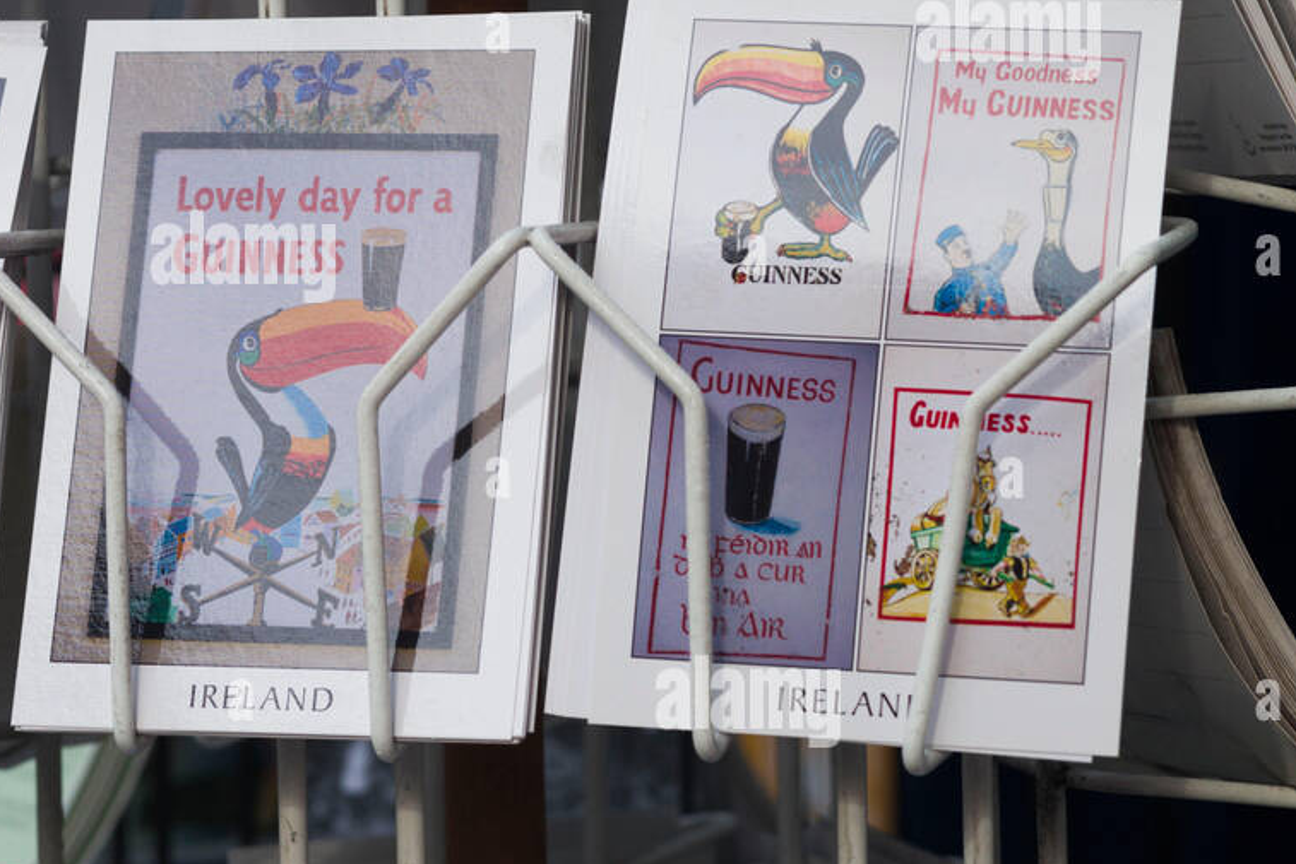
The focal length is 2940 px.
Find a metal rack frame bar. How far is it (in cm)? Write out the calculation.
Position in the image: (644, 353)
Edges: (396, 757), (529, 228)
Apparent size = √((529 - 396)² + (757 - 228)²) = 545 px
Actual size ≈ 10.9 cm
Distance from the camera = focal length · actual size / apparent size = 2940 · 10.9 / 545 = 58.8 cm
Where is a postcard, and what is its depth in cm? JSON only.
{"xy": [867, 355], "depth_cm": 59.1}
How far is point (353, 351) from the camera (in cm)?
60.7
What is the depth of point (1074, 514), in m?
0.587
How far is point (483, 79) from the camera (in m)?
0.615
